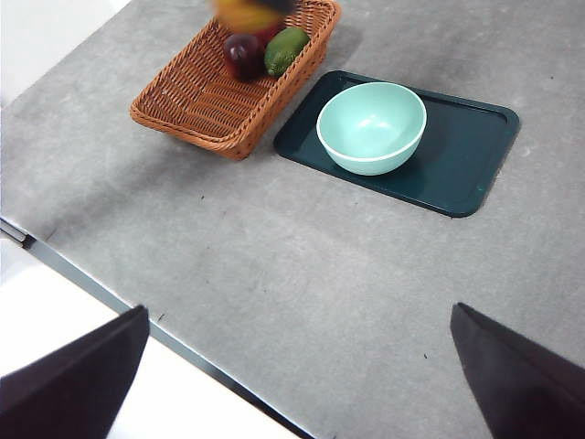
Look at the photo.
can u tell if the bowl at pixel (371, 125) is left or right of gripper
right
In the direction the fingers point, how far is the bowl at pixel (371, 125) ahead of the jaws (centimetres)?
41.0 cm
